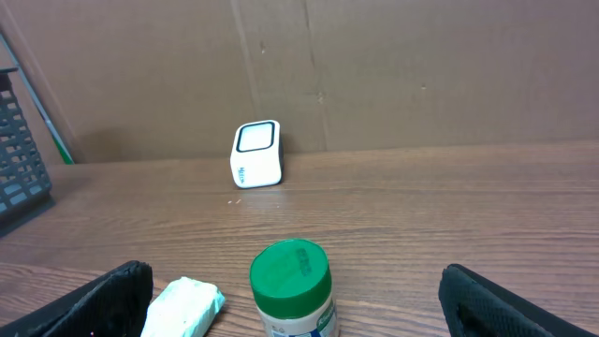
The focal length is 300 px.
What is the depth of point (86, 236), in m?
0.51
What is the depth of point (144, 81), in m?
0.72
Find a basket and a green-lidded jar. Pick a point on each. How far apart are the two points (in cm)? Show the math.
Basket: at (25, 185), depth ≈ 58.7 cm
Green-lidded jar: at (290, 271), depth ≈ 24.1 cm
Gap in the image plane ≈ 52.7 cm
Depth gap = 58.7 - 24.1 = 34.6 cm
Distance = √(gap in the image plane² + depth gap²) = √(52.7² + 34.6²) = 63.0 cm
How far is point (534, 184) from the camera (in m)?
0.42
